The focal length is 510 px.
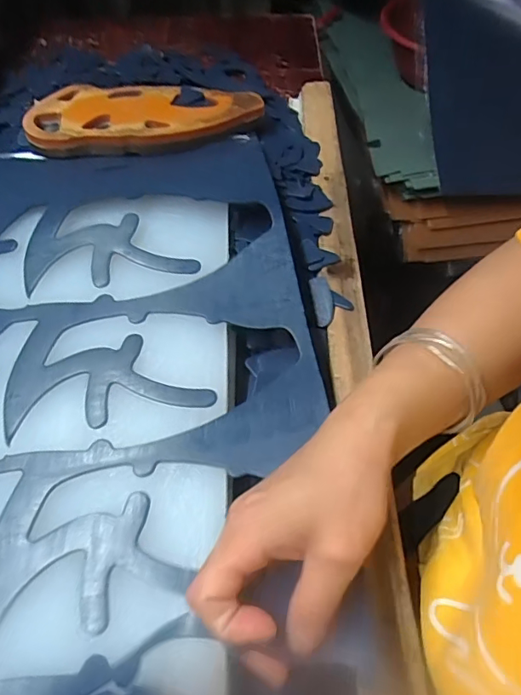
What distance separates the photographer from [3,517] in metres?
0.286

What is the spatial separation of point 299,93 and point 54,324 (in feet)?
1.445

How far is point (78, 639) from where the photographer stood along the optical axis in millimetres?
252

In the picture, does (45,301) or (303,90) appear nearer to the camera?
(45,301)

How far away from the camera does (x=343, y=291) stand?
16.54 inches

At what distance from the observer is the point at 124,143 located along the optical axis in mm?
491

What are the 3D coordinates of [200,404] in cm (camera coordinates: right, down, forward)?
(-3.9, 3.7, 33.0)

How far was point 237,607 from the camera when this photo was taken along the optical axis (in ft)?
0.724

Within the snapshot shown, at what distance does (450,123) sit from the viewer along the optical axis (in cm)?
123.5

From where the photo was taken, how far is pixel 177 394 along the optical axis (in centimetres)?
33.3

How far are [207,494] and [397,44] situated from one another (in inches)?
42.90

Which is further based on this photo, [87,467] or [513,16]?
[513,16]

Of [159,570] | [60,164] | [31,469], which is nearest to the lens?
[159,570]

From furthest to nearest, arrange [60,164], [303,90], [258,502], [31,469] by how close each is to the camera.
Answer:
[303,90] > [60,164] > [31,469] > [258,502]

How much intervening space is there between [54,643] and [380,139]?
1.016 m

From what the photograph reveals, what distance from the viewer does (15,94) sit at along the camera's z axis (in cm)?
63.1

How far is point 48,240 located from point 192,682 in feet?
1.091

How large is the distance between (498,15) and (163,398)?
1285mm

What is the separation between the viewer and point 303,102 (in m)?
0.597

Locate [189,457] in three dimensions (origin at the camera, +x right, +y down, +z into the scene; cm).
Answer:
(-4.3, 6.7, 30.6)

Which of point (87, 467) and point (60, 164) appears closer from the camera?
point (87, 467)

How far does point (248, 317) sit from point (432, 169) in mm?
708

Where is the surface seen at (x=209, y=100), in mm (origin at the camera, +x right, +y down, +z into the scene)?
(-54, -264, 542)
